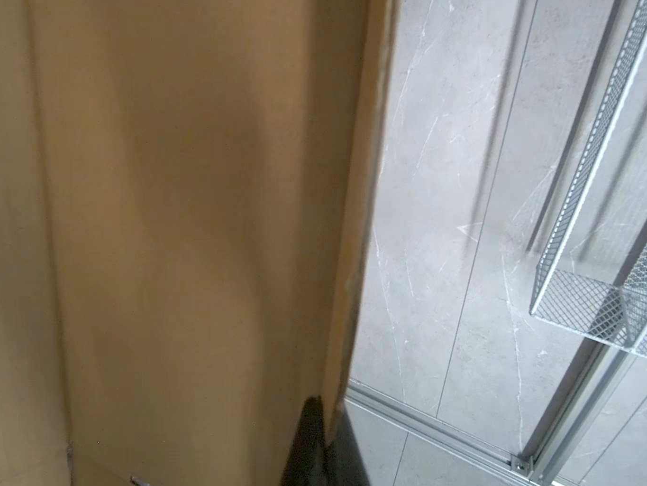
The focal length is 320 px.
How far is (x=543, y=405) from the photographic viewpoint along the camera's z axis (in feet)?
1.764

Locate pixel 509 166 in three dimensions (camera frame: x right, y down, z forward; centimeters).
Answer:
(23.1, -8.9, 39.0)

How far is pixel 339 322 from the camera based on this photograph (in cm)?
8.3

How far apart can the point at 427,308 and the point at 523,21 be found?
396mm

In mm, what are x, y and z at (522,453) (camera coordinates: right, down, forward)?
(376, 371, 611)

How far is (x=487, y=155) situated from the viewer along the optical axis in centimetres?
39.5

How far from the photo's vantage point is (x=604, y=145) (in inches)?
9.53

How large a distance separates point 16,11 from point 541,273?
480mm

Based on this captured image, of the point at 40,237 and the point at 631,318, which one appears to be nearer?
the point at 40,237

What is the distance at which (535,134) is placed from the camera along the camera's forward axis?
0.361 metres

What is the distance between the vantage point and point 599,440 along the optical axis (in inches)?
20.25

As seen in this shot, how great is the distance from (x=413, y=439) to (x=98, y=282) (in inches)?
27.98

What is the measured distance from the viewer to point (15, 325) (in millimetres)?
160

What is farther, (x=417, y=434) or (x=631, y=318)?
(x=417, y=434)

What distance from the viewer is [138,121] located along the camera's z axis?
0.409ft

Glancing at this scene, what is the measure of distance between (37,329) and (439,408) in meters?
0.686

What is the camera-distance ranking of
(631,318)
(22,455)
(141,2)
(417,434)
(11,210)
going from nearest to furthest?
(141,2) < (11,210) < (22,455) < (631,318) < (417,434)

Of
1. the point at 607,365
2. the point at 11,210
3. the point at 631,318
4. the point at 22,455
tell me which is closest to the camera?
the point at 11,210

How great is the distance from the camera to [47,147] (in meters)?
0.146

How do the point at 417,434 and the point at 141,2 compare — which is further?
the point at 417,434

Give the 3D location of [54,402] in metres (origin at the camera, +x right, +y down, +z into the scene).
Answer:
(-0.150, 0.083, 0.182)

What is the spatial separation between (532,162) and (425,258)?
0.196m

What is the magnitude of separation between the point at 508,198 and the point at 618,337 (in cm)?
17.7
